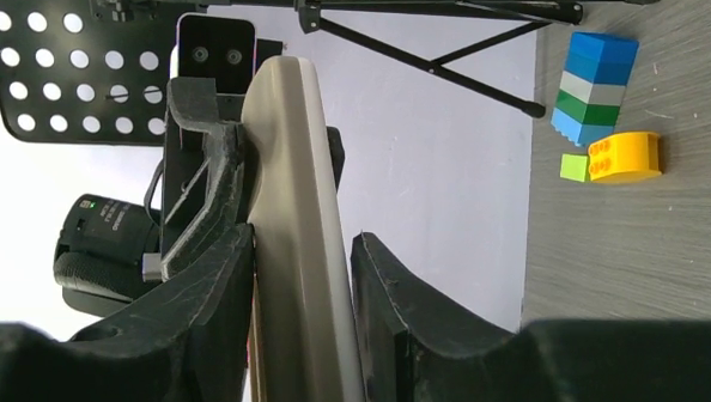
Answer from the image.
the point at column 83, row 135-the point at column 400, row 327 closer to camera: the point at column 400, row 327
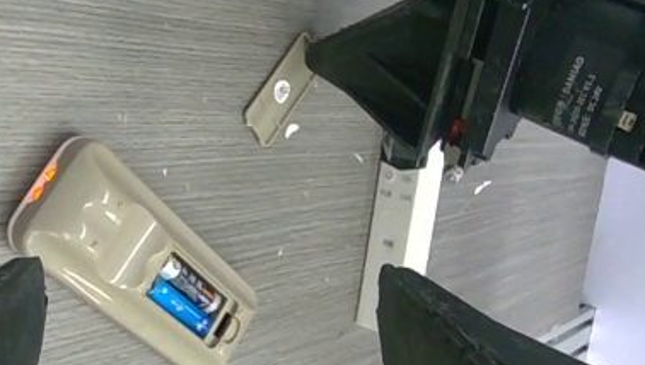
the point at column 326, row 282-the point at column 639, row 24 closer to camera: the point at column 639, row 24
